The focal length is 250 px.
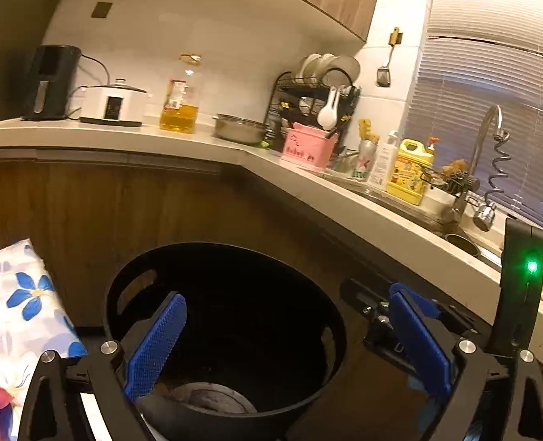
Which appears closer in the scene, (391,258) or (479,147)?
(391,258)

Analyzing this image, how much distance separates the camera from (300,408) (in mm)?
130

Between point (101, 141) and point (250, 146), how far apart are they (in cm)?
69.8

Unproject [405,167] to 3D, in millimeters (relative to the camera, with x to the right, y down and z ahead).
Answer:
(480, -194, 791)

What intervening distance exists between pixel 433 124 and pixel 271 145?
2.645ft

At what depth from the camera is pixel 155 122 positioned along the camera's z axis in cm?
98.4

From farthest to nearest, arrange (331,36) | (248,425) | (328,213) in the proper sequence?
1. (331,36)
2. (328,213)
3. (248,425)

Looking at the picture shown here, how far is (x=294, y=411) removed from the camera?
128 millimetres

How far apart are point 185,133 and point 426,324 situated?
1.010m

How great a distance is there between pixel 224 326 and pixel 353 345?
0.772ft

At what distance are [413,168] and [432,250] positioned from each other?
61.1cm

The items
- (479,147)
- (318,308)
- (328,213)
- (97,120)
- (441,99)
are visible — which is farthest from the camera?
(441,99)

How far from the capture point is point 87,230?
59.2 cm

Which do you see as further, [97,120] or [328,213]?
[97,120]

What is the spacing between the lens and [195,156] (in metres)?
0.673

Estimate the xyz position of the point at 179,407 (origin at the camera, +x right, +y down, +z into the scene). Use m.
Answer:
(-0.056, 0.107, 0.107)

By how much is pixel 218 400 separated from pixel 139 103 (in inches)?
37.27

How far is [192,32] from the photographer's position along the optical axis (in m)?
0.927

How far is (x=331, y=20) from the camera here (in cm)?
88.8

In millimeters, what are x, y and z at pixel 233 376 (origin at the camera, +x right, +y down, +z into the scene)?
(-70, 274, 376)

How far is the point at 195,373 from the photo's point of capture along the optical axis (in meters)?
0.373

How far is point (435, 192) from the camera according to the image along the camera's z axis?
29.54 inches

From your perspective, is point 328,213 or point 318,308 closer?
point 318,308
